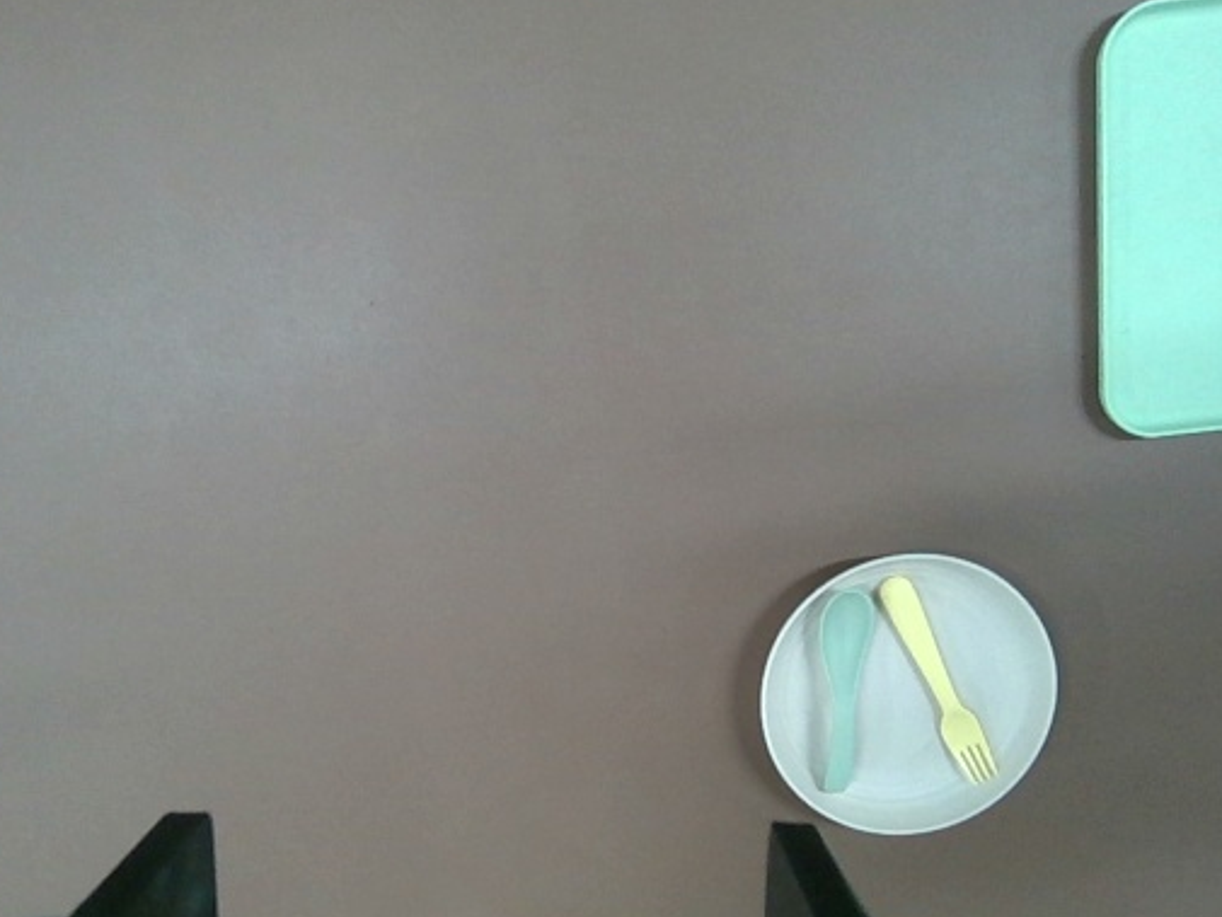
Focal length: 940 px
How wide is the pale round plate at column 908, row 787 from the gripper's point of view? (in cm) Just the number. 19.9
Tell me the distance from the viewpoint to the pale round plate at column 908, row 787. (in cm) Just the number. 65.5
